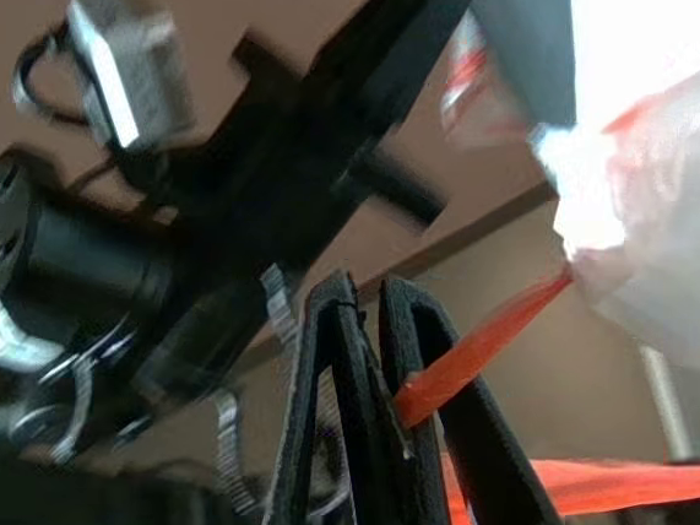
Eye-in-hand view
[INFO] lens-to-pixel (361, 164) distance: 30.7 centimetres
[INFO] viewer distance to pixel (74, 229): 28.8 centimetres
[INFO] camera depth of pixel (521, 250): 98.0 centimetres
